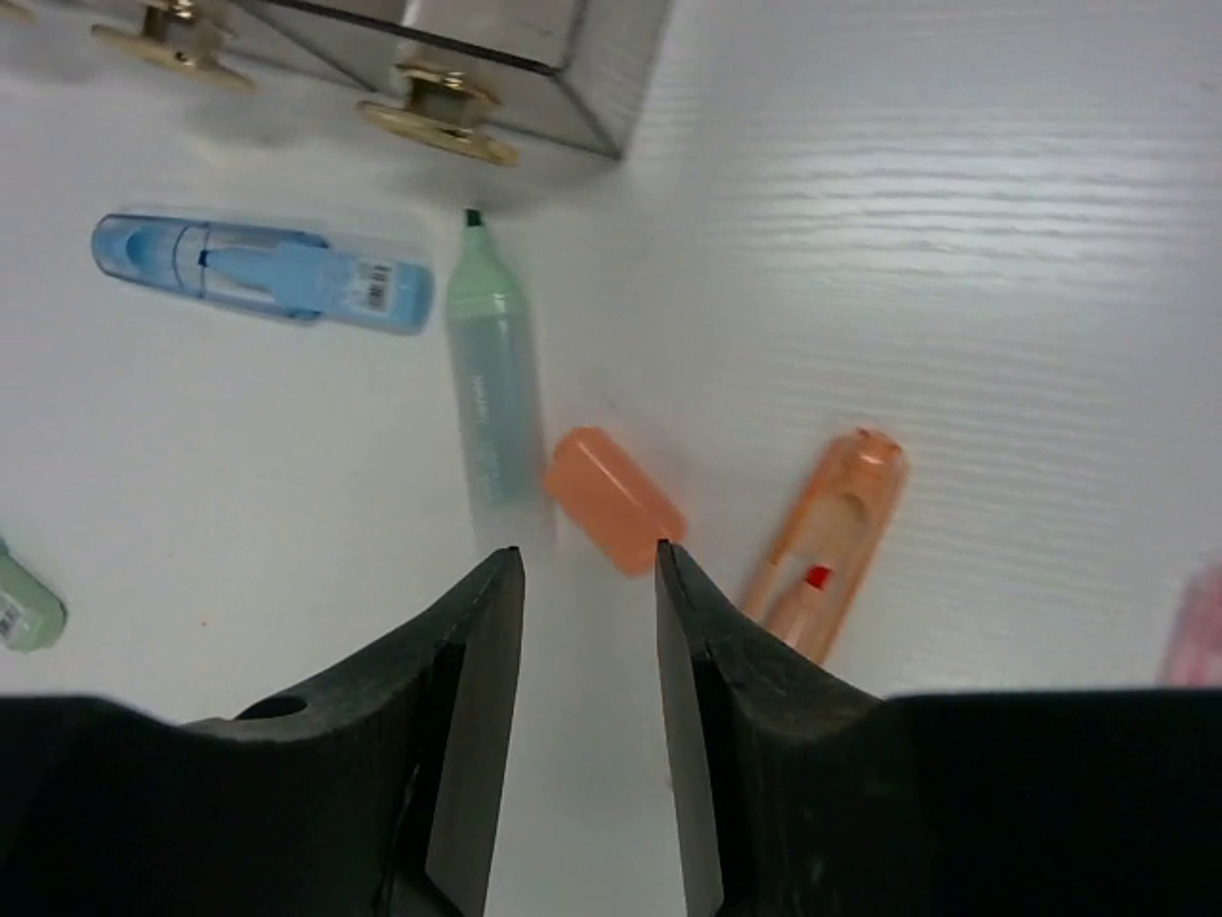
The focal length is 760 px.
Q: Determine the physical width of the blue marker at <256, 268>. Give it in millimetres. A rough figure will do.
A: about 26 millimetres
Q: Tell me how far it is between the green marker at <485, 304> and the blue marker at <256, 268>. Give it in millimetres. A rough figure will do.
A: about 76 millimetres
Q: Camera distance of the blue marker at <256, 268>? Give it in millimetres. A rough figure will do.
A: about 229 millimetres
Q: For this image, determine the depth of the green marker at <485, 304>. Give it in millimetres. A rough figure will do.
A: about 214 millimetres
